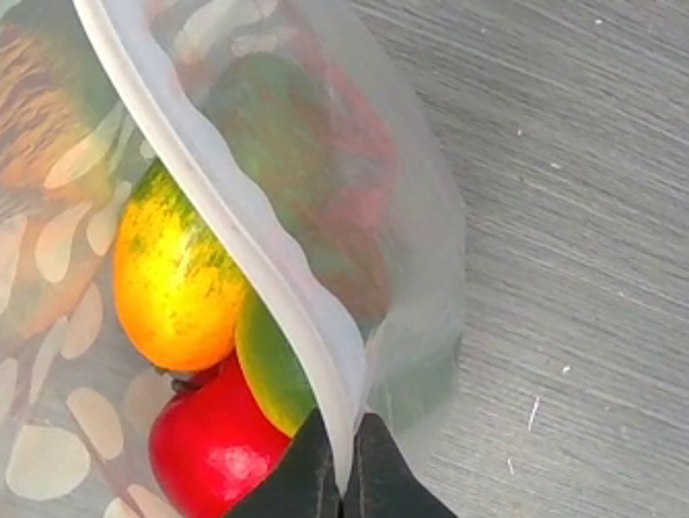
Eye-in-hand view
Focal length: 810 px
Give the depth of the spot at <519, 512> relative to the camera.
Answer: 36.5 centimetres
Camera distance of the spot at <653, 424>?
Answer: 36.5 centimetres
What depth would a depth sensor at the camera report for the spot at <677, 192>?
Answer: 36.1 centimetres
Looking at this photo, what's the depth of the spot at <498, 128>?
Answer: 36.0 centimetres
Find the distance between the spot at <589, 492> and the camera.
Answer: 36.5 centimetres
At what distance from the camera does the spot at <447, 21> appear?
Answer: 35.8 centimetres
please estimate depth for the spot at <593, 257>
Answer: 36.2 centimetres
